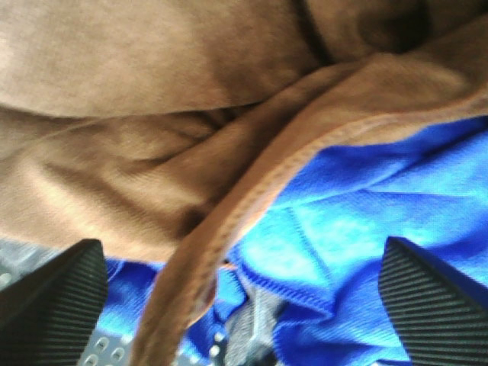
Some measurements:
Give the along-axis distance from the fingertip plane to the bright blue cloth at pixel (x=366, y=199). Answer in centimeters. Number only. 3.4
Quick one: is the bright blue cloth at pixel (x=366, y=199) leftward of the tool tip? no
